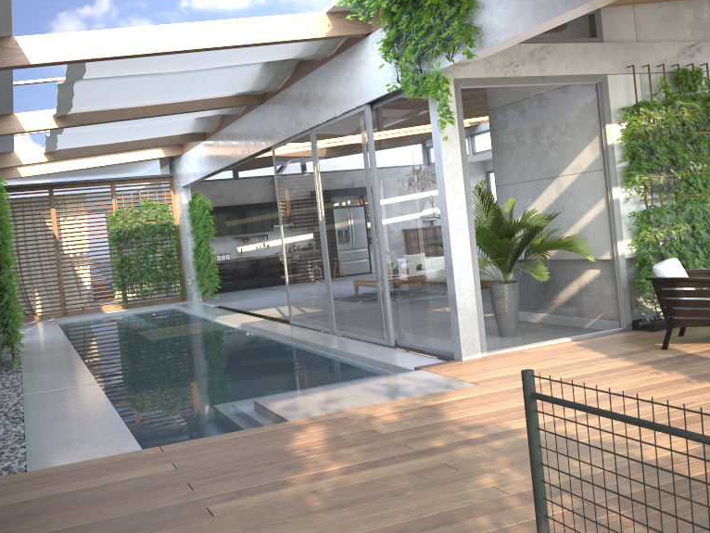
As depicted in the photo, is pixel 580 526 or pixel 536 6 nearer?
pixel 580 526

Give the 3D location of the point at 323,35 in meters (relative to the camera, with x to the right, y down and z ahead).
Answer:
(-0.33, -2.43, 8.59)

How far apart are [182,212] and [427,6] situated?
13242 millimetres

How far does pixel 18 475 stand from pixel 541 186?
17.6 feet

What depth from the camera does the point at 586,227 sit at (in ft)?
27.5

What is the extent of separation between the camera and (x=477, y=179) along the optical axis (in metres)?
7.88

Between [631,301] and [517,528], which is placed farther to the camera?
[631,301]

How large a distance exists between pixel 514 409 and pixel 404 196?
3526 mm

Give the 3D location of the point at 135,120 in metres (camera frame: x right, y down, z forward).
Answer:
(-3.49, -2.32, 13.01)

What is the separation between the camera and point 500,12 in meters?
6.51

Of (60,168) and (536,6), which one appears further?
(60,168)

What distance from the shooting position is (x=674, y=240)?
346 inches

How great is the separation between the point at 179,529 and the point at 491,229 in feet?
15.8

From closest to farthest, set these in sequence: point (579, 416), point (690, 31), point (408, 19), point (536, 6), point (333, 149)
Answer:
point (579, 416), point (536, 6), point (408, 19), point (690, 31), point (333, 149)

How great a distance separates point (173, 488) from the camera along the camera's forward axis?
4645mm

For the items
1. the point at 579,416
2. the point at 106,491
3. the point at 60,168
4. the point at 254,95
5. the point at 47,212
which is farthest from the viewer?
the point at 47,212

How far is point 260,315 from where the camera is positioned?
567 inches

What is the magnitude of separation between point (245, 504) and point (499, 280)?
436 centimetres

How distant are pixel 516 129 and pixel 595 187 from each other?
109 centimetres

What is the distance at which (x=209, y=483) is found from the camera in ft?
15.3

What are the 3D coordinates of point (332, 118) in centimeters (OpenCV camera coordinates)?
(-28, -182, 1004)

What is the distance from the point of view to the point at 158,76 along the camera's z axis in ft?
33.9

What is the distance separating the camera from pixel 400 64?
7.69m
